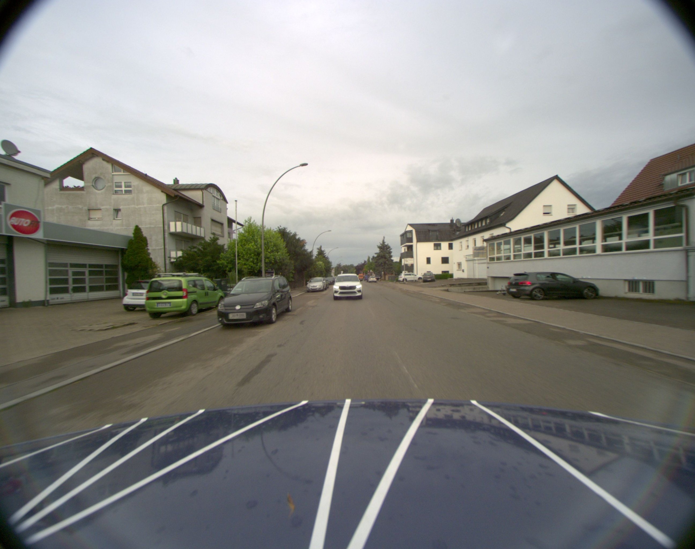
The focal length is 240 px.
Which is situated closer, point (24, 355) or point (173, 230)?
point (24, 355)

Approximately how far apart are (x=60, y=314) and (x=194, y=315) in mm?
7125

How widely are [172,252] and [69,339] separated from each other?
18.4 m

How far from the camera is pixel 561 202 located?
28424mm

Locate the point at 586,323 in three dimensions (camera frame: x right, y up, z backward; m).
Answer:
(7.50, -1.47, -7.69)

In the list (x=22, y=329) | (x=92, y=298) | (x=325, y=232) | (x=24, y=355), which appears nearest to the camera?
(x=24, y=355)

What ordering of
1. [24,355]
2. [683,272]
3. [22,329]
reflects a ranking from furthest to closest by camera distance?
[683,272]
[22,329]
[24,355]

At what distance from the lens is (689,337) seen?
5.91m

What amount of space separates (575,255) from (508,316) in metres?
9.98

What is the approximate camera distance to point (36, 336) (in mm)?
7565

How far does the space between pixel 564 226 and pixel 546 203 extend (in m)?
17.2

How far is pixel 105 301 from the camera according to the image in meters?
16.1

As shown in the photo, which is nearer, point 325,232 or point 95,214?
point 95,214

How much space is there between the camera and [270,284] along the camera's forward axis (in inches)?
358

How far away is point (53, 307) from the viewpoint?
527 inches

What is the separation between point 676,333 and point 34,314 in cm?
2381

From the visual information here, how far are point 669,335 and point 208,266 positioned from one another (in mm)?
26771

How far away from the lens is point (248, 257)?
21.8 meters

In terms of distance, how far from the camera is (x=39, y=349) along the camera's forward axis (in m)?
6.25

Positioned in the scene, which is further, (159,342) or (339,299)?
(339,299)

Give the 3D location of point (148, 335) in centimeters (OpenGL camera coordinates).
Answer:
(-623, -182, -761)

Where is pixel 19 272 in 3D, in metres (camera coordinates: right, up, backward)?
(-16.30, 0.22, -12.08)

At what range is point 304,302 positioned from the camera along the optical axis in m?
15.6
